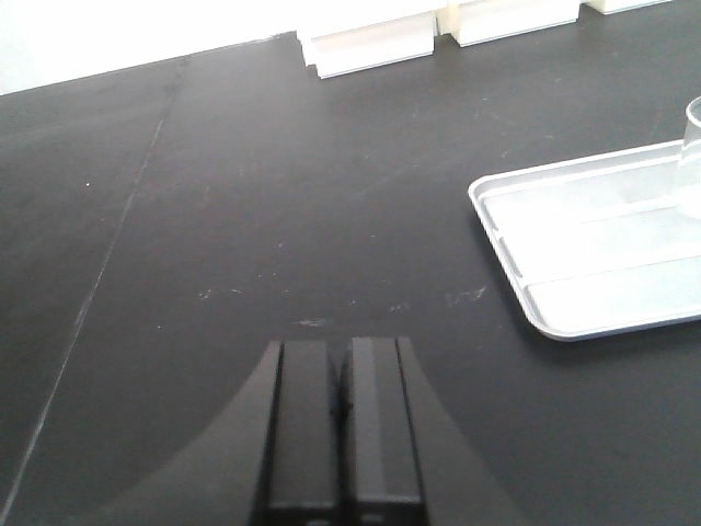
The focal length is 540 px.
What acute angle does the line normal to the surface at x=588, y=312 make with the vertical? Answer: around 1 deg
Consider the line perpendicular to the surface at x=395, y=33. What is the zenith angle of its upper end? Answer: around 73 deg
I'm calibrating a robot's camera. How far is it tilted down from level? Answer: around 40 deg
